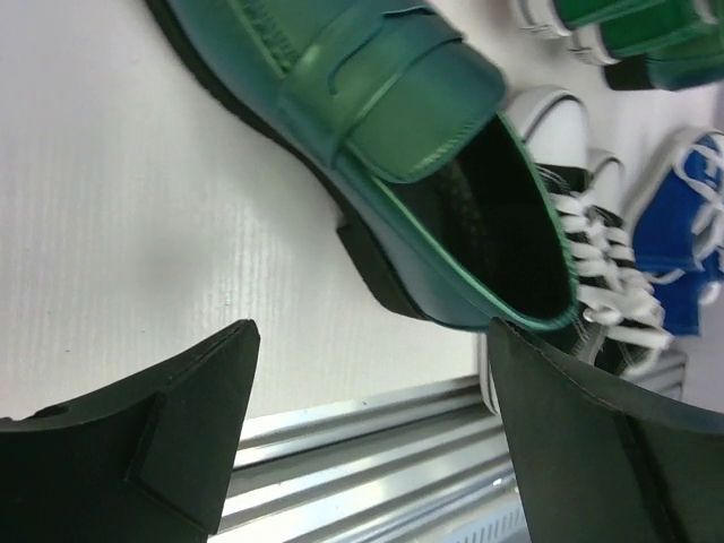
Operator: Suppose the blue sneaker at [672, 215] was the goal and the gripper had been traveling to the right as the camera sees it. Has it overshot or stopped short?
Robot: stopped short
Operator: If the blue sneaker were pushed a little toward the left edge of the frame, would it get farther from the centre?
Robot: no
